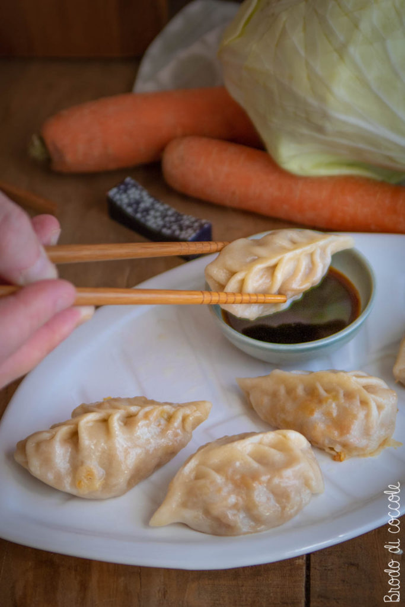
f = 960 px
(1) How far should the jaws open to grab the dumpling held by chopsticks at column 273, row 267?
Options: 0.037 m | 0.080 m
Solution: 0.037 m
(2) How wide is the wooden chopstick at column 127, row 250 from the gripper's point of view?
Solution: 0.007 m.
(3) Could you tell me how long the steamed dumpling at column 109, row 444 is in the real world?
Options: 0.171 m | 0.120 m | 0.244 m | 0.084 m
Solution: 0.084 m
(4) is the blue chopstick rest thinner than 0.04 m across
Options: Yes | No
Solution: Yes
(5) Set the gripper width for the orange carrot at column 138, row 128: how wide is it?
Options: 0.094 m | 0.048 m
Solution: 0.048 m
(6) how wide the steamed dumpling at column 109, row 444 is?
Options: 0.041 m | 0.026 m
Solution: 0.041 m
